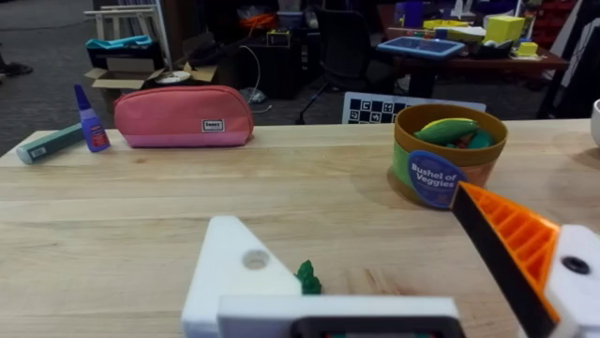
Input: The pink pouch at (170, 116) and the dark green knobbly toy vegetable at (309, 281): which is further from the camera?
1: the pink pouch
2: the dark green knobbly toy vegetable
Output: 1
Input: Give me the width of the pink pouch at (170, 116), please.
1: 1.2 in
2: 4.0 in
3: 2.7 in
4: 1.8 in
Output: 2
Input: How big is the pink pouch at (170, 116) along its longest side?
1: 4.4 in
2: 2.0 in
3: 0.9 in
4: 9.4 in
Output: 4
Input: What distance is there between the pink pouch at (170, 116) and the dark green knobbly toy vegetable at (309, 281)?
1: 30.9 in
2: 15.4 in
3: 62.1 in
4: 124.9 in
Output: 2
